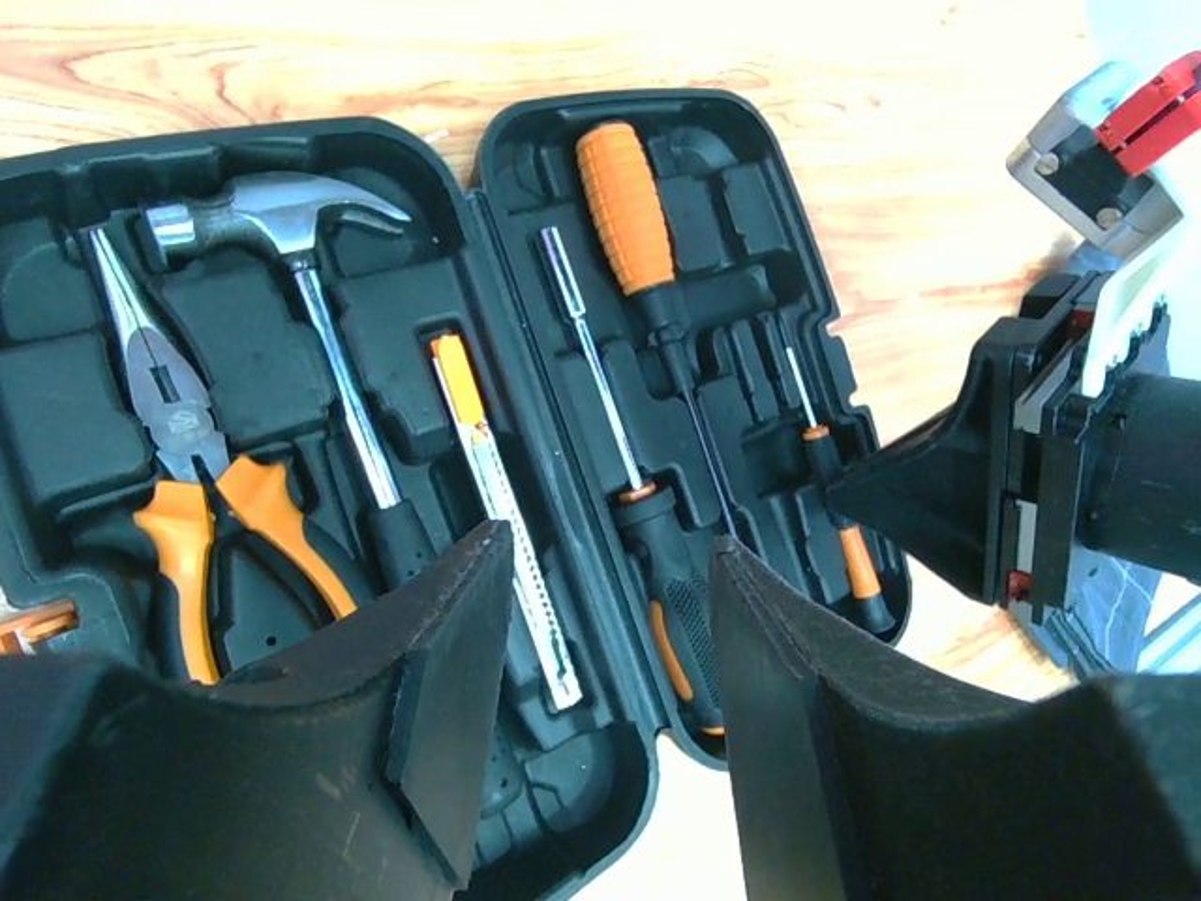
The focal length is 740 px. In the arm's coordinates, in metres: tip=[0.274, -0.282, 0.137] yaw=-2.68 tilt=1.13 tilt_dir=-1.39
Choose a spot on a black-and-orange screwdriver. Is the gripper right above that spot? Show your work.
Black-and-orange screwdriver: at (822, 455)
Where the gripper would land: (459, 559)
Gap right in the picture ≈ 0.158 m
Gap up in the picture ≈ 0.051 m
Picture right, in the arm's axes = (cos(yaw), sin(yaw)) = (cos(-2.68), sin(-2.68)) = (-0.895, -0.445)
Picture up, in the arm's axes = (-sin(yaw), cos(yaw)) = (0.445, -0.895)
Move = gap right × picture right + gap up × picture up = 0.158 × (-0.895, -0.445) + 0.051 × (0.445, -0.895) = (-0.119, -0.116) m
New position = tip + move = (0.274, -0.282) + (-0.119, -0.116) = (0.155, -0.398) m
Distance to move = √((-0.119)² + (-0.116)²) = 0.166 m
Lined up (within 0.02 m)? 0.166 ≥ 0.02, so no
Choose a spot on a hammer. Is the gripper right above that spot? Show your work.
Hammer: at (269, 211)
Where the gripper would land: (459, 559)
Gap right in the picture ≈ -0.065 m
Gap up in the picture ≈ 0.097 m
Picture right, in the arm's axes = (cos(yaw), sin(yaw)) = (cos(-2.68), sin(-2.68)) = (-0.895, -0.445)
Picture up, in the arm's axes = (-sin(yaw), cos(yaw)) = (0.445, -0.895)
Move = gap right × picture right + gap up × picture up = -0.065 × (-0.895, -0.445) + 0.097 × (0.445, -0.895) = (0.101, -0.058) m
New position = tip + move = (0.274, -0.282) + (0.101, -0.058) = (0.375, -0.340) m
Distance to move = √(0.101² + (-0.058)²) = 0.116 m
Lined up (within 0.02 m)? 0.116 ≥ 0.02, so no
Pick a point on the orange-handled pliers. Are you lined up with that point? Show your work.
Orange-handled pliers: at (169, 395)
Where the gripper would land: (459, 559)
Gap right in the picture ≈ -0.084 m
Gap up in the picture ≈ 0.041 m
Picture right, in the arm's axes = (cos(yaw), sin(yaw)) = (cos(-2.68), sin(-2.68)) = (-0.895, -0.445)
Picture up, in the arm's axes = (-sin(yaw), cos(yaw)) = (0.445, -0.895)
Move = gap right × picture right + gap up × picture up = -0.084 × (-0.895, -0.445) + 0.041 × (0.445, -0.895) = (0.093, 0.001) m
New position = tip + move = (0.274, -0.282) + (0.093, 0.001) = (0.367, -0.281) m
Distance to move = √(0.093² + 0.001²) = 0.093 m
Lined up (within 0.02 m)? 0.093 ≥ 0.02, so no
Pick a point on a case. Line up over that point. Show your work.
Case: at (569, 793)
Where the gripper would land: (459, 559)
Gap right in the picture ≈ 0.053 m
Gap up in the picture ≈ -0.080 m
Picture right, in the arm's axes = (cos(yaw), sin(yaw)) = (cos(-2.68), sin(-2.68)) = (-0.895, -0.445)
Picture up, in the arm's axes = (-sin(yaw), cos(yaw)) = (0.445, -0.895)
Move = gap right × picture right + gap up × picture up = 0.053 × (-0.895, -0.445) + (-0.080) × (0.445, -0.895) = (-0.083, 0.048) m
New position = tip + move = (0.274, -0.282) + (-0.083, 0.048) = (0.191, -0.234) m
Distance to move = √((-0.083)² + 0.048²) = 0.096 m
Already lined up (within 0.02 m)? 0.096 ≥ 0.02, so no
